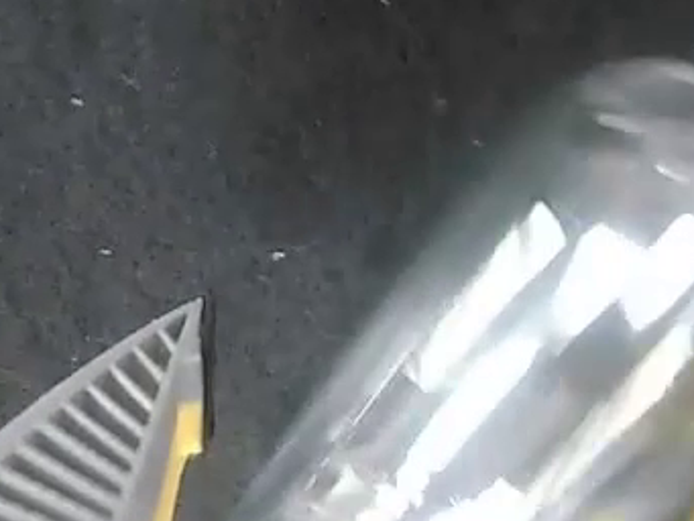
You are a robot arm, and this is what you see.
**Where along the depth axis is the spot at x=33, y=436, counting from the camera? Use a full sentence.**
The spot at x=33, y=436 lies at roughly 0.104 m from the camera.

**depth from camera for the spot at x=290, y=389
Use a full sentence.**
The spot at x=290, y=389 appears at a camera distance of 0.156 m.

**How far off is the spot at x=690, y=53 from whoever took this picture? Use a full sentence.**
The estimated depth of the spot at x=690, y=53 from the camera is 0.121 m.

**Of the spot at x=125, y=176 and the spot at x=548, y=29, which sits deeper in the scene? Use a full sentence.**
Between the spot at x=125, y=176 and the spot at x=548, y=29, the greater distance from the camera belongs to the spot at x=125, y=176.

